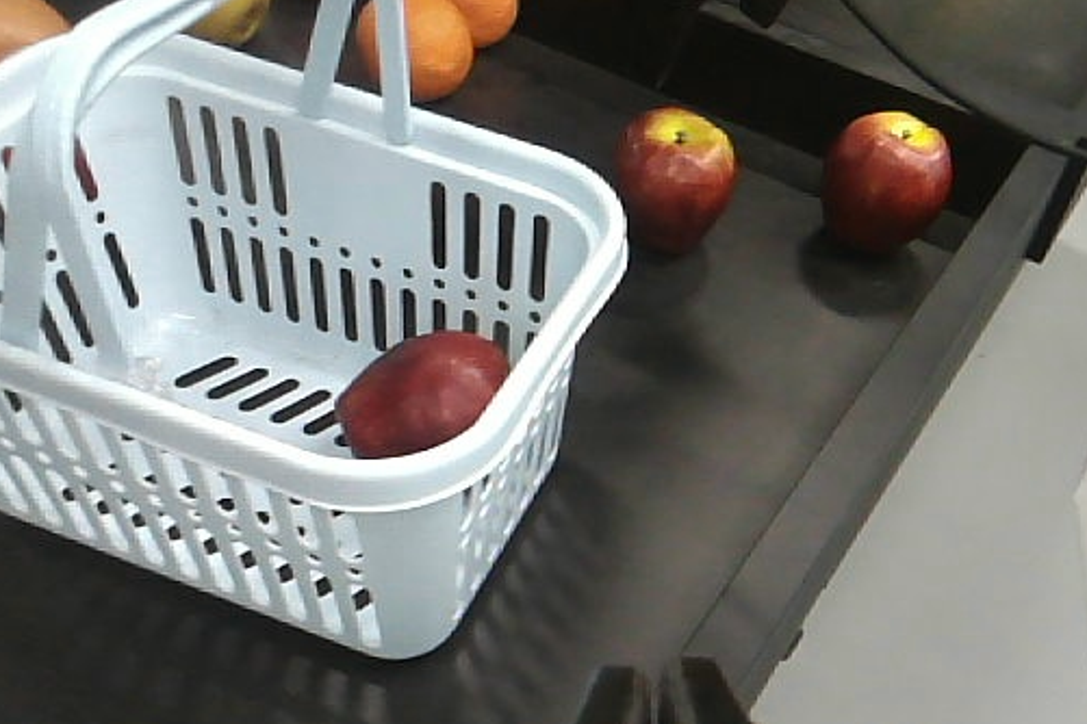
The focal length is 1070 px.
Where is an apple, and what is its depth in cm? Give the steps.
Position in the image: (886, 178)
Edges: (887, 111), (887, 252)
Span in pixels = 252 - 111 = 141 px
Real span ≈ 8.3 cm
Depth = focal length · real span / span in pixels = 1070 · 8.3 / 141 = 63.0 cm
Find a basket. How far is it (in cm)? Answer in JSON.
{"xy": [226, 226], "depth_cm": 51.4}
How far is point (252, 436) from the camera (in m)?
0.336
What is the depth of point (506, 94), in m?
0.766
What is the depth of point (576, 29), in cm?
80.6
